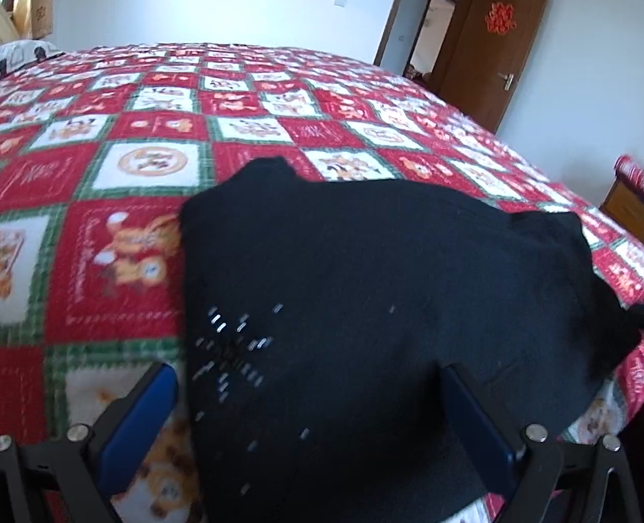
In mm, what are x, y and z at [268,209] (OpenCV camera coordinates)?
(-24, -24, 137)

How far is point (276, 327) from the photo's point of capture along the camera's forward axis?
10.7cm

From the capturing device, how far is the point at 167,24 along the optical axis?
147.9 cm

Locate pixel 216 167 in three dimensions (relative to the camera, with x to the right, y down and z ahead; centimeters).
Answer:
(-7.7, -7.1, 21.7)

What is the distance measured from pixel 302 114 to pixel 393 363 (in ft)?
1.196

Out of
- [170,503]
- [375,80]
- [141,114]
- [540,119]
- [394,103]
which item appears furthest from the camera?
[540,119]

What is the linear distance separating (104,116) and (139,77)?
240 mm

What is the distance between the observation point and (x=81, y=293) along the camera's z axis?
0.364ft

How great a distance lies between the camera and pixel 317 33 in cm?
193.9

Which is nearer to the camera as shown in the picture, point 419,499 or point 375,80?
point 419,499

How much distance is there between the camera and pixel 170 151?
21.7 cm

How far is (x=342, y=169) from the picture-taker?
271 millimetres

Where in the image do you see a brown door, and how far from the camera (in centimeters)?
(494, 45), 192.2 centimeters

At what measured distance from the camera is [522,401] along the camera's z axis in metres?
0.112

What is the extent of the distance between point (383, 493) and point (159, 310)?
0.114m

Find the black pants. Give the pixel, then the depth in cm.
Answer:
[366,316], 11.7 cm

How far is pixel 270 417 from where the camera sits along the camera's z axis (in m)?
0.089

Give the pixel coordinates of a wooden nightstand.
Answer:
(643, 219)

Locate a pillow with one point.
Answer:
(8,58)

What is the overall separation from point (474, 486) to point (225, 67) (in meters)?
0.763

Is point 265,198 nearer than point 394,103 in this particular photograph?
Yes
